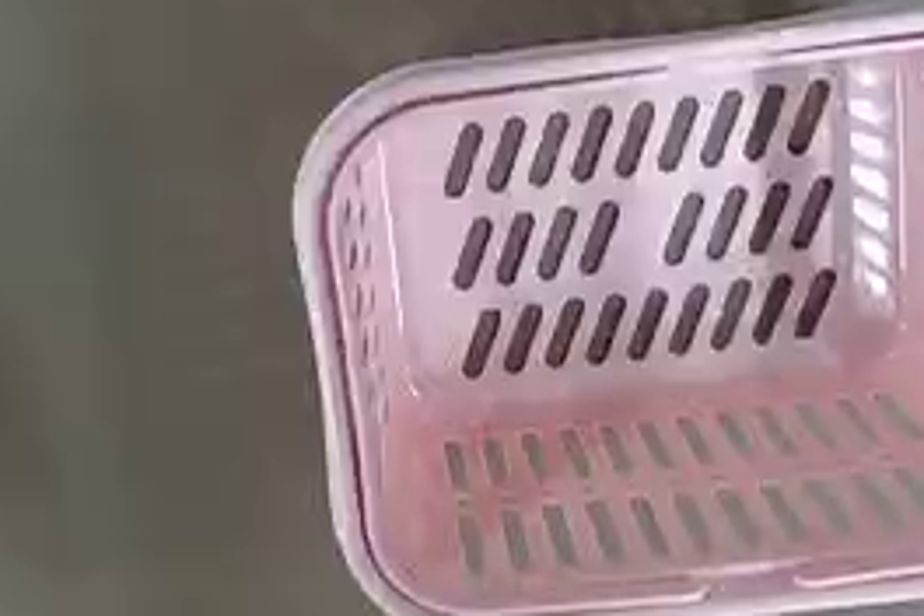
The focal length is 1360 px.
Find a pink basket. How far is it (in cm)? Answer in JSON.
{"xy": [754, 323], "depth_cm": 58.9}
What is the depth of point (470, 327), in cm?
59.4
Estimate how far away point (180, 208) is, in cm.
59.0
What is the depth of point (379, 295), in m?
0.567
